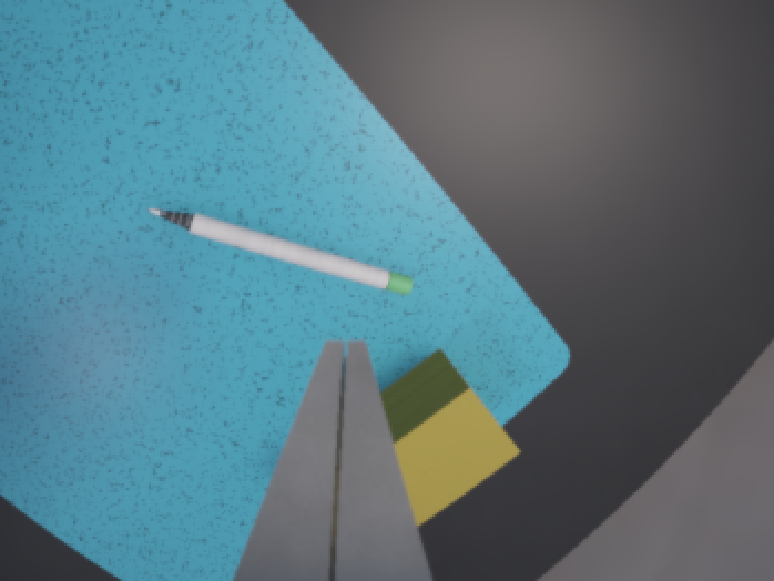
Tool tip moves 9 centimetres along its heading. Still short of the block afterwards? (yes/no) No.
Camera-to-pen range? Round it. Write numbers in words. Twenty-six centimetres.
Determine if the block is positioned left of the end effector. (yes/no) No.
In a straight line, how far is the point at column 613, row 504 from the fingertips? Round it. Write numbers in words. Thirty-one centimetres.
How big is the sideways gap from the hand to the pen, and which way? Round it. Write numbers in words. Left by three centimetres.
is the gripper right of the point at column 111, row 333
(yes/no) Yes.
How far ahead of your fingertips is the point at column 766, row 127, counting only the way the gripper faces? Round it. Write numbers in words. Nineteen centimetres.
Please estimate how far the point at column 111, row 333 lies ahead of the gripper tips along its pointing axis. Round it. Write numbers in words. Eight centimetres.
